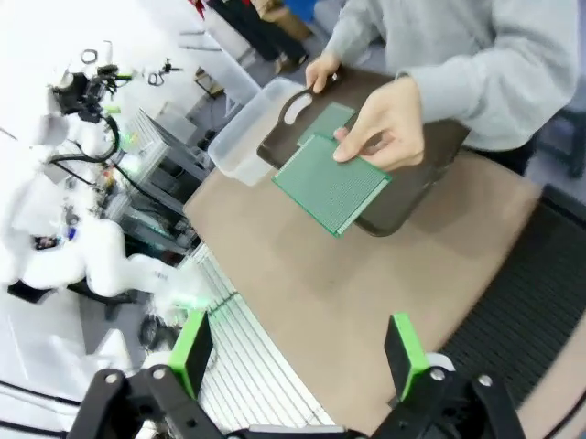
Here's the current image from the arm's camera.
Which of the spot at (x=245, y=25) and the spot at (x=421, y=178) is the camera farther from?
The spot at (x=245, y=25).
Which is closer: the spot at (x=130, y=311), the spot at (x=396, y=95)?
The spot at (x=396, y=95).
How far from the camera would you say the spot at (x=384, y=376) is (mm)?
531 mm.
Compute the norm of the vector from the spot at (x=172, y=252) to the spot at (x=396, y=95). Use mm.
2231 mm.
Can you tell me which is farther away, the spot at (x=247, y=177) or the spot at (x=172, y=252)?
The spot at (x=172, y=252).
